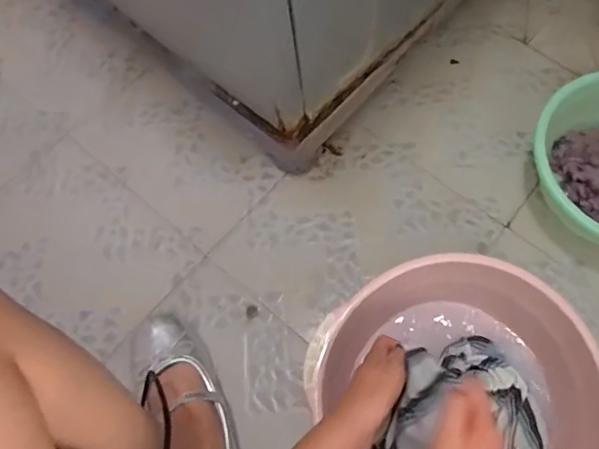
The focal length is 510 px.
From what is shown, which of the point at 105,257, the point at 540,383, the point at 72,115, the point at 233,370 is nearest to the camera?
the point at 540,383

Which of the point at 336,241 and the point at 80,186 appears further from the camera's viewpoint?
the point at 80,186

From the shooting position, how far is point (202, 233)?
0.753 meters

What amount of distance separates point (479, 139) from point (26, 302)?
679 mm

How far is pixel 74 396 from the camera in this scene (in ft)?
1.156

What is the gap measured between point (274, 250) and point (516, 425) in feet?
1.270

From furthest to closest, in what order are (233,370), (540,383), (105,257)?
(105,257)
(233,370)
(540,383)

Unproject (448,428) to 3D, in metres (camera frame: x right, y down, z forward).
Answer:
(0.117, 0.158, 0.387)

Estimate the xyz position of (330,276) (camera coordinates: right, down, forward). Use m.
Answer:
(0.045, 0.071, 0.706)

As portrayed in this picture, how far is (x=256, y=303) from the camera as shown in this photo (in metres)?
0.708

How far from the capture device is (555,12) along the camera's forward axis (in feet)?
2.710

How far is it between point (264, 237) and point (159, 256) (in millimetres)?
146

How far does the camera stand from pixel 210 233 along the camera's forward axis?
0.752 meters

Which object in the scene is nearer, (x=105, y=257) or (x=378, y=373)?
(x=378, y=373)

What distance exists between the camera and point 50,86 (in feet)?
2.862

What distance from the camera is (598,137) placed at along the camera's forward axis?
721mm

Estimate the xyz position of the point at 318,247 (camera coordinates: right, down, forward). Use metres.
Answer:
(0.031, 0.032, 0.729)

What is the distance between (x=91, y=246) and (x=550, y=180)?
63.6 centimetres

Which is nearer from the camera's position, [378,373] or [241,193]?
[378,373]

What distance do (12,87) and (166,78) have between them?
25.9 centimetres

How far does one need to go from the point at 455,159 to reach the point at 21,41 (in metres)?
0.740

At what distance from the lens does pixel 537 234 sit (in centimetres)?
70.2

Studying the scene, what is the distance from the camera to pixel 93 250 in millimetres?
760
